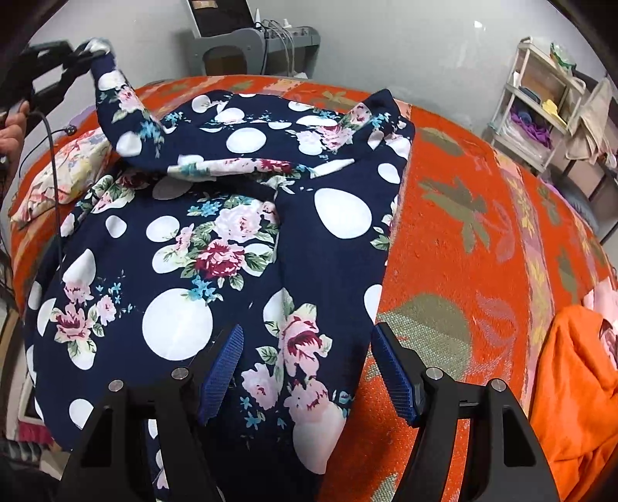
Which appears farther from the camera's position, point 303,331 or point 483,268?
point 483,268

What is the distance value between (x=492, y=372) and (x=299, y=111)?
379 mm

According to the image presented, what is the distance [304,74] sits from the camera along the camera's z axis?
897 millimetres

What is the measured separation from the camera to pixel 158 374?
0.385 feet

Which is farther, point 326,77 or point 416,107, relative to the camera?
point 326,77

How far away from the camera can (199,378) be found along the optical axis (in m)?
0.07

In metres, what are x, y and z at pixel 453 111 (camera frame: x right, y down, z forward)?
(0.508, -0.527, 0.586)

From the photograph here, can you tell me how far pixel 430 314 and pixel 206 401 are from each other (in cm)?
15.5

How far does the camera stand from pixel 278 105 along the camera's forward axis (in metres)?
0.29

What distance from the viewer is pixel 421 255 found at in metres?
0.18

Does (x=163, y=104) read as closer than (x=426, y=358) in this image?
No

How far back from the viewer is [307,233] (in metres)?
0.15

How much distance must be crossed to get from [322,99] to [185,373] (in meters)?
0.44

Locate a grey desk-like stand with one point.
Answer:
[251,42]

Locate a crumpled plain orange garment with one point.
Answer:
(571,386)

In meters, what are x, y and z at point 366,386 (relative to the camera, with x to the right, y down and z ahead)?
(0.036, 0.077, 0.129)

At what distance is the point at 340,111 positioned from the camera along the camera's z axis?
0.32 m

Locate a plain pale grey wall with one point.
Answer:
(406,50)

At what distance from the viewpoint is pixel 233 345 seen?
0.327 feet
